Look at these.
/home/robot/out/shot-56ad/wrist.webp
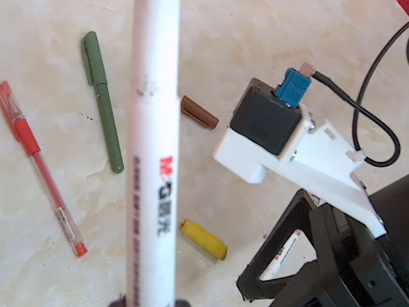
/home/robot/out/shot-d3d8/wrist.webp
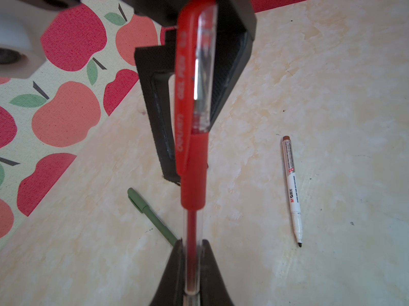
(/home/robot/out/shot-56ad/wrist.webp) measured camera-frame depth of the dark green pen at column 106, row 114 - 36.7 cm
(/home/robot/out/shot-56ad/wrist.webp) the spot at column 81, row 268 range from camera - 31.6 cm
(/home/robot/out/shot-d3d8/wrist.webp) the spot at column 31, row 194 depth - 42.8 cm
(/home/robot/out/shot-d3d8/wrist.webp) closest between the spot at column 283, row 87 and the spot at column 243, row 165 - The spot at column 243, row 165
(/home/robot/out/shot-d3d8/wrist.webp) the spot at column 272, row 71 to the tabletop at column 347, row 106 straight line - 14.6 cm
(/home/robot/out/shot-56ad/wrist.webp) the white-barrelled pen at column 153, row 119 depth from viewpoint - 7.4 cm
